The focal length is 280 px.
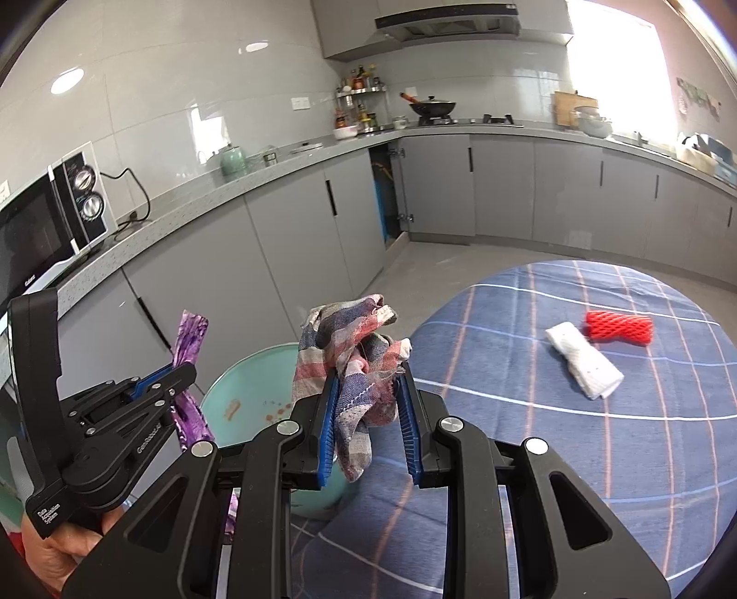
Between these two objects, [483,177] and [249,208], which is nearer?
[249,208]

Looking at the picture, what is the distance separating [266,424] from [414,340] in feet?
0.934

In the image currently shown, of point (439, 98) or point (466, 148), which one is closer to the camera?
point (466, 148)

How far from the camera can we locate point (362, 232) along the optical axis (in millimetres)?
1321

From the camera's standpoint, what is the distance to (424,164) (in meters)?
1.563

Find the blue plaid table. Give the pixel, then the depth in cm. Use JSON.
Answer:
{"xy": [576, 460], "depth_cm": 16.7}

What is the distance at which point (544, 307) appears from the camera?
1.069 feet

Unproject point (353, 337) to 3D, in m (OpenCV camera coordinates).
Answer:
(-0.004, 0.014, 0.112)

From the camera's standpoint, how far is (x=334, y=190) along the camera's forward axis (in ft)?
3.493

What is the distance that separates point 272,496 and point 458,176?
1764mm

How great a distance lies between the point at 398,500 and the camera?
17.8 centimetres

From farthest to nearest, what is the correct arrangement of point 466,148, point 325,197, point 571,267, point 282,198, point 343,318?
point 466,148 → point 325,197 → point 282,198 → point 571,267 → point 343,318

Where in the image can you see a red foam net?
(619, 327)

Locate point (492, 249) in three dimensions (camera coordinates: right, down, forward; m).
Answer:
(0.822, -0.338, 1.682)

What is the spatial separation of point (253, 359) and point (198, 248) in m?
0.398

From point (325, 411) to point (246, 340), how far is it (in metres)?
0.792

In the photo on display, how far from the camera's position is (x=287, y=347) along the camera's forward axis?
38.6cm

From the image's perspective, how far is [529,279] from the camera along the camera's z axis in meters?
0.374

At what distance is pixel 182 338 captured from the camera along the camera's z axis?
19.6 cm

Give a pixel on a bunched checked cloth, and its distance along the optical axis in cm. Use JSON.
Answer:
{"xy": [350, 359], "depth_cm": 11.3}
